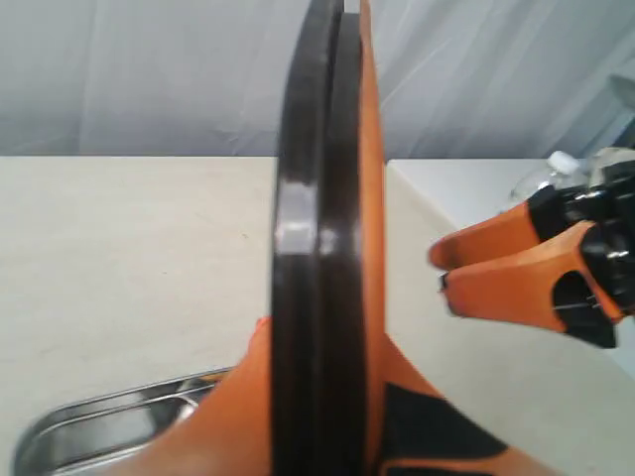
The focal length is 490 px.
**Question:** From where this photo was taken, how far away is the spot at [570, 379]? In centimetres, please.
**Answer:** The camera is separated from the spot at [570, 379] by 69 cm.

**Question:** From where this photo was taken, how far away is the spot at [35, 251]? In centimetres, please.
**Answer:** The camera is separated from the spot at [35, 251] by 48 cm.

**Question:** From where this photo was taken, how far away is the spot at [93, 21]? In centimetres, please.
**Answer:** The camera is separated from the spot at [93, 21] by 61 cm.

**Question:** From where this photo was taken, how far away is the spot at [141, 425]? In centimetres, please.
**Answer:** The camera is separated from the spot at [141, 425] by 36 cm.

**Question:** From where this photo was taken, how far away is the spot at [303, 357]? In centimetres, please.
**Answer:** The camera is separated from the spot at [303, 357] by 7 cm.

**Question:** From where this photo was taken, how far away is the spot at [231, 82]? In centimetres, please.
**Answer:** The camera is separated from the spot at [231, 82] by 77 cm.

